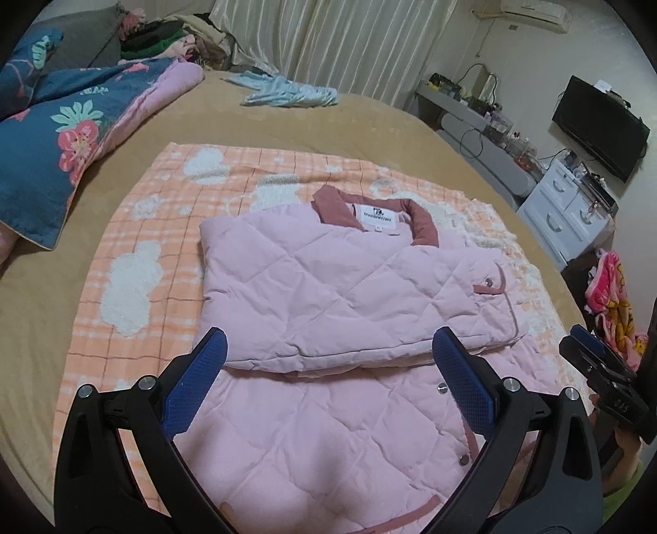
Out of pixel x=501, y=281 and pixel x=265, y=252, closest to the camera is pixel x=265, y=252.
In this image, the depth of pixel x=319, y=135 is roughly 0.69 metres.
Measured in 3D, the distance from pixel x=467, y=378 to pixel x=220, y=417 is 0.19 metres.
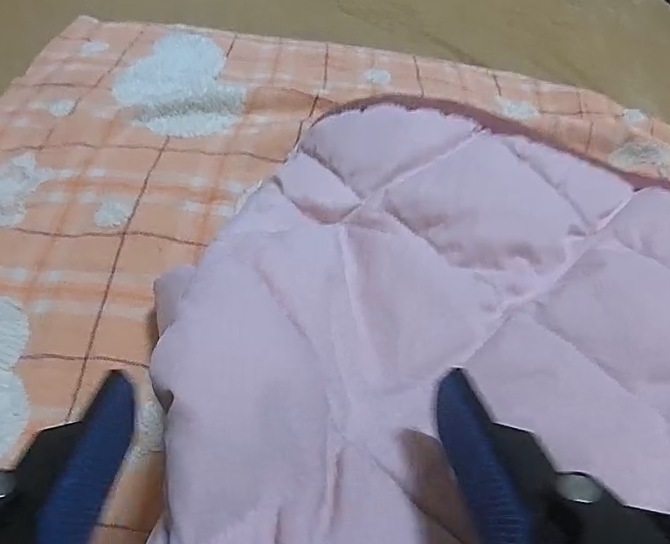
Out of pixel x=659, y=99 and pixel x=349, y=200, closest to the camera is pixel x=349, y=200.
In this image, the depth of pixel x=484, y=172 is roughly 0.21 metres.
Measured in 3D, the distance from pixel x=496, y=219 to pixel x=659, y=99 is 0.55 metres.
